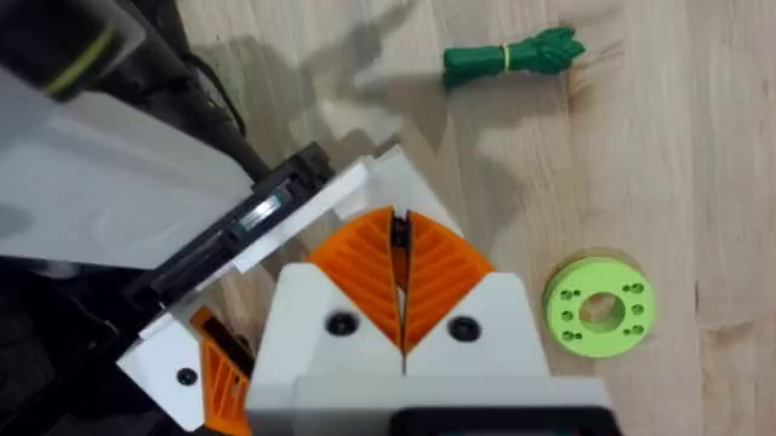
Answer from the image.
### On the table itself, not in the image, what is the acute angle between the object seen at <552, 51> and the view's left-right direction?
around 8 degrees

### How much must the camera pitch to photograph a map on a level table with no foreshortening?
around 16 degrees

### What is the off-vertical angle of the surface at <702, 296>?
around 90 degrees

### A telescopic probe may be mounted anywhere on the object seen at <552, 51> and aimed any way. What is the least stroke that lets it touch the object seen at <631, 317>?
around 15.0 cm

